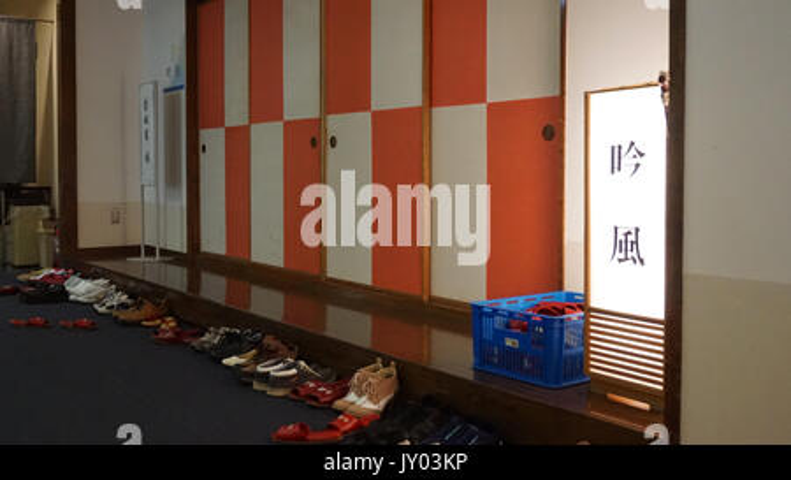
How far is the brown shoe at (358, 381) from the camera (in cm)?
299.5
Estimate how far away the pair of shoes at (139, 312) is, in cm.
486.3
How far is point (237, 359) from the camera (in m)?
3.66
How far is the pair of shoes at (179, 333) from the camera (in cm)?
436.3
